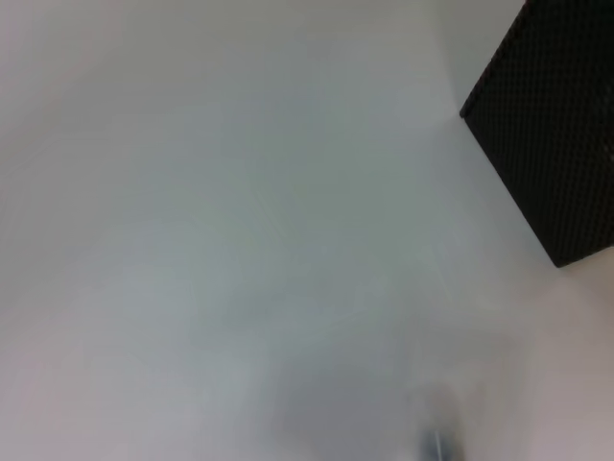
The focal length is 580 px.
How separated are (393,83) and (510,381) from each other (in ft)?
0.404

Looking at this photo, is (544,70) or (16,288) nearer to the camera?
(544,70)

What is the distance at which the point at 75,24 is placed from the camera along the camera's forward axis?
241 mm

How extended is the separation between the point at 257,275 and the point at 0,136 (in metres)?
0.114

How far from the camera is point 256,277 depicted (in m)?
0.214

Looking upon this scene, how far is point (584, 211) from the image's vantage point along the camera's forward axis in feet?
0.622

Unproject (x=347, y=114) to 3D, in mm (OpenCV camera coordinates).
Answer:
(14, -47, 233)

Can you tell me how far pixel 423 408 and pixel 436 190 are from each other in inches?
3.19

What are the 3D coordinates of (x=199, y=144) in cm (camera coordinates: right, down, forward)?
(-4.5, -3.4, 22.8)

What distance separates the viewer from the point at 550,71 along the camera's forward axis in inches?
6.85

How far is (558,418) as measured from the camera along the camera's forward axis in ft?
0.670

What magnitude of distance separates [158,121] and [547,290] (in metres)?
0.162

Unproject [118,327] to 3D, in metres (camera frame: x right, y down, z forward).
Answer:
(-0.069, 0.034, 0.207)

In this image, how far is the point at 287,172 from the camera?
0.226m

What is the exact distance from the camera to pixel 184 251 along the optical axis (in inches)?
8.49

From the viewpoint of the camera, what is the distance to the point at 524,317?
0.213 meters

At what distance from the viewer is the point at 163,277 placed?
21.3 cm

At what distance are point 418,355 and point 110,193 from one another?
0.129 metres

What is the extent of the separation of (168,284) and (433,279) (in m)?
0.097

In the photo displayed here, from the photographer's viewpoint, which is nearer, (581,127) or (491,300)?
(581,127)

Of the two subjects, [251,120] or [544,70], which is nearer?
[544,70]
